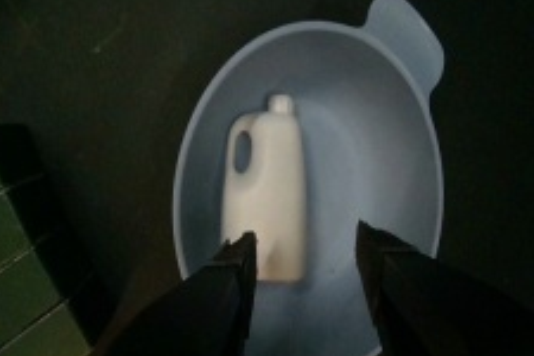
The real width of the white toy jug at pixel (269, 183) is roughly four centimetres.
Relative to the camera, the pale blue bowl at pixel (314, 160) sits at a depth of twenty-one centimetres.
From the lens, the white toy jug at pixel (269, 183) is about eighteen centimetres away.
